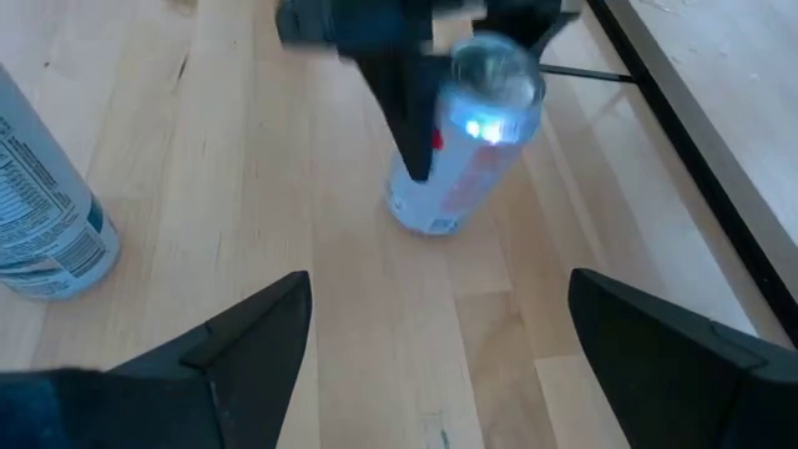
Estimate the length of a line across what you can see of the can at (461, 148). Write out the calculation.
Physical span ≈ 13.2 cm
Opposite edges: (416, 230), (518, 47)
Span in the image = √((518 − 416)² + (230 − 47)²) = 210 px
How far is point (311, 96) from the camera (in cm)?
34.3
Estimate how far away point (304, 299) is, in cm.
9.8
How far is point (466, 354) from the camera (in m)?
0.258
